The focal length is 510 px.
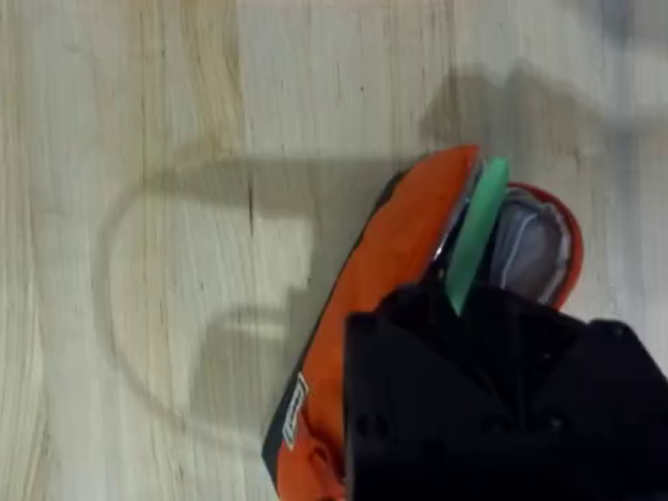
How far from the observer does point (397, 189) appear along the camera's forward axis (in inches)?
10.84

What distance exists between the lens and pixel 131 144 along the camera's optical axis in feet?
1.040

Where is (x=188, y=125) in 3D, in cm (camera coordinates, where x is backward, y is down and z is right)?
(-31.8, -7.8, -9.1)

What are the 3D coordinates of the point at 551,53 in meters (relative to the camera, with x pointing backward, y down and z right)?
(-0.323, -0.125, 0.138)

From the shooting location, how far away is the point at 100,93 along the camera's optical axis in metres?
0.316

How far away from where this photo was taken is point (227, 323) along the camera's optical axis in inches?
12.65

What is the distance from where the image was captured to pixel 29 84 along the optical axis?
0.315 metres

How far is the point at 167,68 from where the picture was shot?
0.316 meters

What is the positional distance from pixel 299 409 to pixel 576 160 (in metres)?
0.231

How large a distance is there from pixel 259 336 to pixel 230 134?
0.129 m

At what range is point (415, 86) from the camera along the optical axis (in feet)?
1.053

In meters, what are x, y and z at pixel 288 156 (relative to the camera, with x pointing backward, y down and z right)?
(-0.320, -0.059, -0.028)

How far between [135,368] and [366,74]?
0.236 m

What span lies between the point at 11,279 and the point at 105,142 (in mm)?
104

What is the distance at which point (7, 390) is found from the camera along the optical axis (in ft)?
1.046

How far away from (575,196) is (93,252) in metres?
0.307

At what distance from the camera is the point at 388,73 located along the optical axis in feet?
1.051

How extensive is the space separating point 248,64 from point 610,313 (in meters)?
0.280
